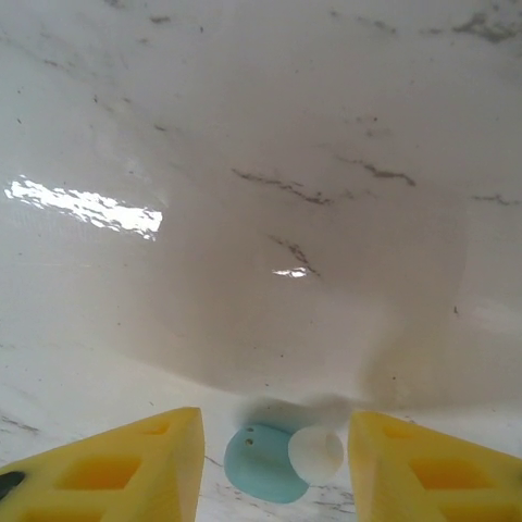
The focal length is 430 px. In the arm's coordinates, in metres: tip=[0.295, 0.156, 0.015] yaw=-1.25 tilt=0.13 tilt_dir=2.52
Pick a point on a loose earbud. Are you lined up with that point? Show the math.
Loose earbud: at (258, 467)
Spot straight below the gripper: (279, 399)
Gap right in the picture ≈ -0.003 m
Gap up in the picture ≈ -0.009 m
Picture right, in the arm's axes = (cos(yaw), sin(yaw)) = (cos(-1.25), sin(-1.25)) = (0.315, -0.949)
Picture up, in the arm's axes = (-sin(yaw), cos(yaw)) = (0.949, 0.315)
Move = gap right · picture right + gap up · picture up = -0.003 · (0.315, -0.949) + (-0.009) · (0.949, 0.315) = (-0.009, 0.000) m
Target = tip + move = (0.295, 0.156) + (-0.009, 0.000) = (0.286, 0.156) m
Distance to move = √((-0.009)² + 0.000²) = 0.009 m
Lined up (within 0.02 m)? 0.009 < 0.02, so yes
